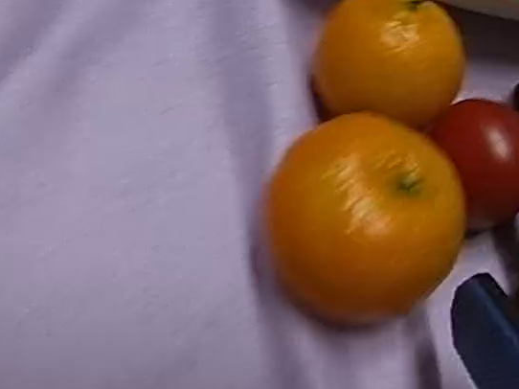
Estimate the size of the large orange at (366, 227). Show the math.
Physical size ≈ 4.5 cm
Edge pixels: (352, 113), (378, 322)
Size in the image = √((378 − 352)² + (322 − 113)²) = 211 px
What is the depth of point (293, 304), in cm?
12.8
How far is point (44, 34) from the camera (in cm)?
17.2
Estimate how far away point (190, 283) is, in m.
0.13
